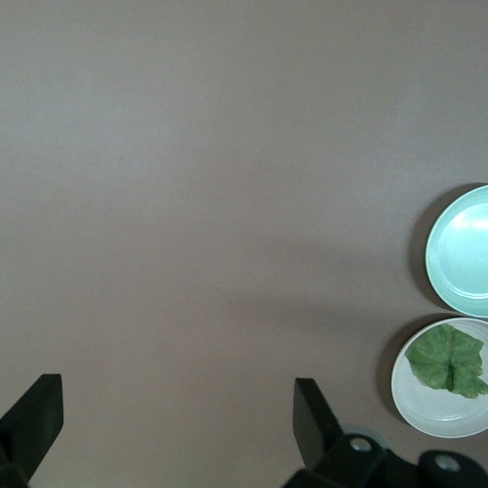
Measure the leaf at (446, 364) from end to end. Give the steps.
Physical span: about 10.2 cm
Endpoints: (413, 372), (480, 357)
Span in the image = sqrt((480 - 413)^2 + (372 - 357)^2) = 69 px
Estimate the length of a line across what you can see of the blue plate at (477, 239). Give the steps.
Physical span: about 18.7 cm
Endpoints: (475, 189), (475, 315)
Span in the image = 315 - 189 = 126 px
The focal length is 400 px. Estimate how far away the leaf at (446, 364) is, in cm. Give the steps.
Distance = focal length * physical span / span in the image = 400 * 10.2 / 69 = 59.1 cm
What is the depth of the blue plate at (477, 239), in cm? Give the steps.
Distance = focal length * physical span / span in the image = 400 * 18.7 / 126 = 59.4 cm
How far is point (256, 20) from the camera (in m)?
0.544
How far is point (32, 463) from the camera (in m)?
0.126
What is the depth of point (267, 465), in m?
0.652
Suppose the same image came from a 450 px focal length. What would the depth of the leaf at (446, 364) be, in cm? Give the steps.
Distance = focal length * physical span / span in the image = 450 * 10.2 / 69 = 66.5 cm
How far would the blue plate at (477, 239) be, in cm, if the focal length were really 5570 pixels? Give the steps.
Distance = focal length * physical span / span in the image = 5570 * 18.7 / 126 = 826.7 cm
